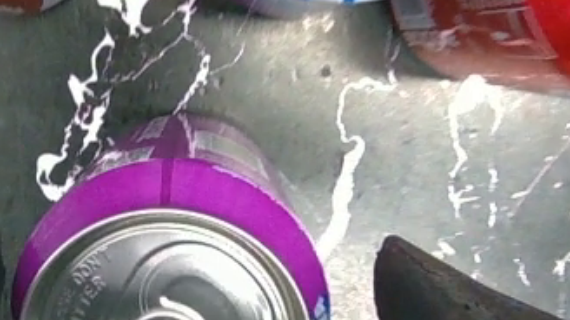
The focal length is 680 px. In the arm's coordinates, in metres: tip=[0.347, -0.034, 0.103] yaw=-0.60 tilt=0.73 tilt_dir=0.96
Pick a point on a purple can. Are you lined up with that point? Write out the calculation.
Purple can: pixel (172, 289)
Where the gripper would land if lowered straight down: (184, 249)
Error right in the picture ~ -0.002 m
Error up in the picture ~ 0.001 m
Picture right, in the arm's axes = (cos(yaw), sin(yaw)) = (cos(-0.60), sin(-0.60)) = (0.825, -0.565)
Picture up, in the arm's axes = (-sin(yaw), cos(yaw)) = (0.565, 0.825)
Move = error right * picture right + error up * picture up = -0.002 * (0.825, -0.565) + 0.001 * (0.565, 0.825) = (-0.001, 0.002) m
New position = tip + move = (0.347, -0.034) + (-0.001, 0.002) = (0.346, -0.032) m
Length of the move = sqrt((-0.001)**2 + 0.002**2) = 0.002 m
Lined up (within 0.02 m)? 0.002 < 0.02, so yes
